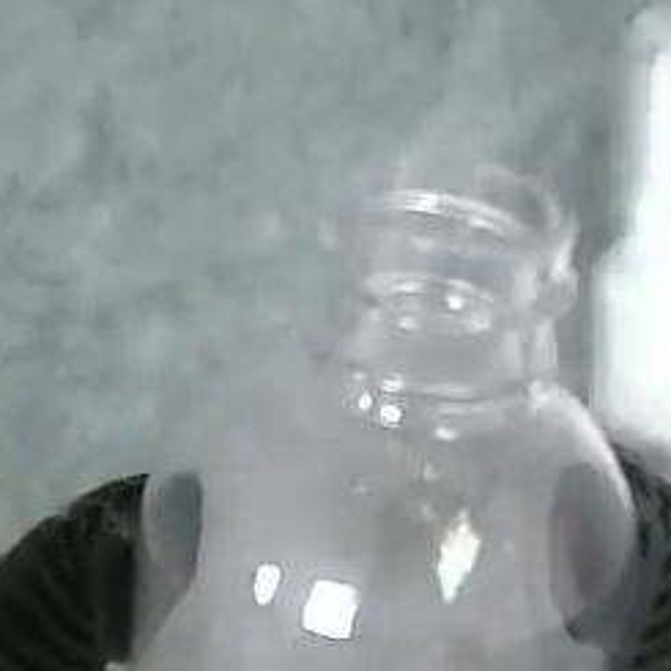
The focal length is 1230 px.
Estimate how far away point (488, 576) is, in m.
0.109
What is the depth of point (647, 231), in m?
0.132
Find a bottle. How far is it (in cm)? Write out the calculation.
Location: (379, 587)
Edge pixels: (138, 561), (634, 561)
Size in the image = 634 − 138 = 496 px
Actual size ≈ 4.5 cm
Depth = focal length × actual size / size in the image = 1230 × 4.5 / 496 = 11.2 cm
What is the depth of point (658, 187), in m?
0.130
